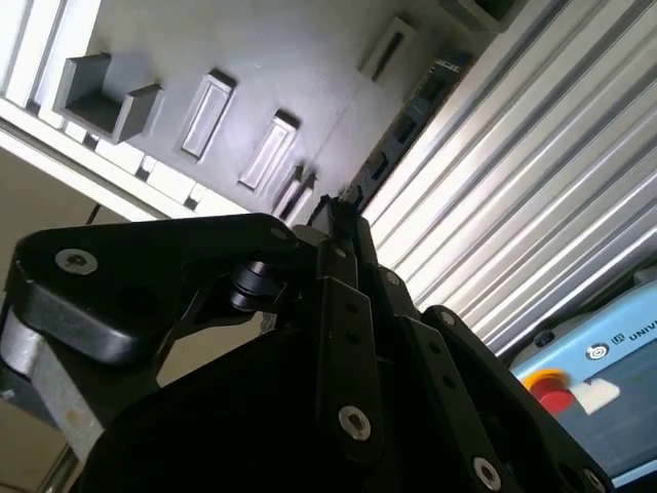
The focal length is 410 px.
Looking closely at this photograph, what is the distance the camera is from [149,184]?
0.300m

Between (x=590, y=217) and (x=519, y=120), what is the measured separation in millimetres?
100

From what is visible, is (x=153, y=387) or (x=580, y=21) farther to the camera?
(x=580, y=21)

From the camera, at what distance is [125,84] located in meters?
0.259

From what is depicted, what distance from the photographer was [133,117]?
244 millimetres

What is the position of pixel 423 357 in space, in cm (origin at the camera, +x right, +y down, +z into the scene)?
(2.0, 2.4, 8.5)

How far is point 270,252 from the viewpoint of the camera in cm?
10.4

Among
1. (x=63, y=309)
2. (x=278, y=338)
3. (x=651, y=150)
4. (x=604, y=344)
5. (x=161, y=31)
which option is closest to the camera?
(x=63, y=309)

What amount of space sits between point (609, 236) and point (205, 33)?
0.325 m

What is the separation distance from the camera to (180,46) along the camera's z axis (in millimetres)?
247

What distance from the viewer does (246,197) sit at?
293 millimetres

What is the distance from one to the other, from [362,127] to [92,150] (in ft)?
0.633

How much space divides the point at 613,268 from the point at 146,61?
14.93 inches

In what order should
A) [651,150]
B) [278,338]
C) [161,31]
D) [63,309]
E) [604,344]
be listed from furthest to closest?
1. [604,344]
2. [651,150]
3. [161,31]
4. [278,338]
5. [63,309]

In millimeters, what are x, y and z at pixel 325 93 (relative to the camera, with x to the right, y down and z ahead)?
(-1, -97, 259)

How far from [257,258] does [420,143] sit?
212mm

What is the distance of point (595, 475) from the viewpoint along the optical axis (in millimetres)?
79

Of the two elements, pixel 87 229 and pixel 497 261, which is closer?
pixel 87 229

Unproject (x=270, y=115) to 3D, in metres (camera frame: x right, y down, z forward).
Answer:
(-0.037, -0.085, 0.266)

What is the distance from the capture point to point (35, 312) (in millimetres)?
64

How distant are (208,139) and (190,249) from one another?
8.04 inches

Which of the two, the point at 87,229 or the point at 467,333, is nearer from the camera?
the point at 87,229

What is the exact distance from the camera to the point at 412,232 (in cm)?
31.6
